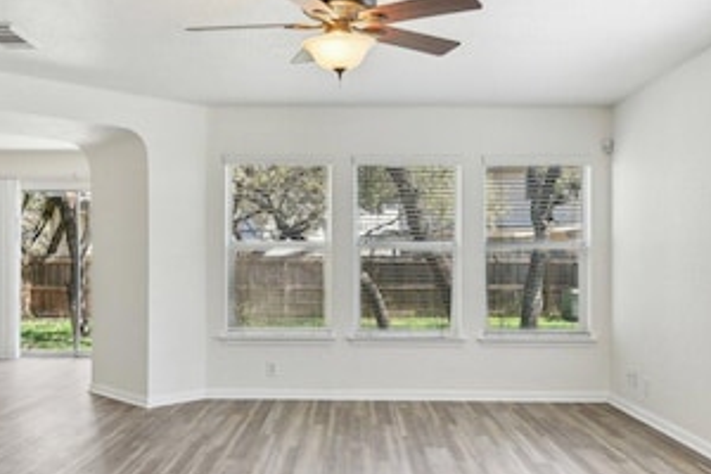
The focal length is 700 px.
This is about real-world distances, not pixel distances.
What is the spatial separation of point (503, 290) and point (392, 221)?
1.15 m

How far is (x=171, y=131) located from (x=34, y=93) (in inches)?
44.7

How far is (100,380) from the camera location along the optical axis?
6314 mm

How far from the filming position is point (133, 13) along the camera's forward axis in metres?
3.78

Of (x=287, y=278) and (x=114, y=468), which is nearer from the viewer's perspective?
(x=114, y=468)

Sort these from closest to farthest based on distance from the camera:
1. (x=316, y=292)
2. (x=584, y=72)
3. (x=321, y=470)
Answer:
1. (x=321, y=470)
2. (x=584, y=72)
3. (x=316, y=292)

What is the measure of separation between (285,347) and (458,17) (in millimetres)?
3268

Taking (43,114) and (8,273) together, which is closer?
(43,114)

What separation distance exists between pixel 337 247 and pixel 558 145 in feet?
6.96

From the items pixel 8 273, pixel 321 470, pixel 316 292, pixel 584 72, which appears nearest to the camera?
pixel 321 470

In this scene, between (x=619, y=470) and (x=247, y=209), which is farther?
(x=247, y=209)

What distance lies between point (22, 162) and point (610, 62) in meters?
7.06

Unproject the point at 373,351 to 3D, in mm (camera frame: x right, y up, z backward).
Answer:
(151, -1010, -6084)

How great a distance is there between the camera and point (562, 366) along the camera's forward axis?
20.0 feet

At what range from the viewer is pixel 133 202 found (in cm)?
596

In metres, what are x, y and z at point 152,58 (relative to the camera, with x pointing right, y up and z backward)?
(-1.34, 1.18, -4.63)

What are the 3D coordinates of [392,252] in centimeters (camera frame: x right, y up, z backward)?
(32, -14, -617)

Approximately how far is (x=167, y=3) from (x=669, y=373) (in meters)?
4.11

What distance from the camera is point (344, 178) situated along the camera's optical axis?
6152 millimetres

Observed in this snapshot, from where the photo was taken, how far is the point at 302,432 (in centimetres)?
492

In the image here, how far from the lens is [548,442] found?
474 cm

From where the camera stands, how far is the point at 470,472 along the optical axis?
4.04 m

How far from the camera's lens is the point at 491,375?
19.9 feet
